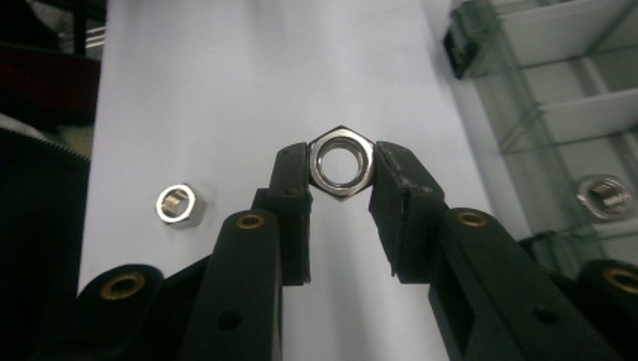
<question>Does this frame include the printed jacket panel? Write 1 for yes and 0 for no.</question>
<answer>0</answer>
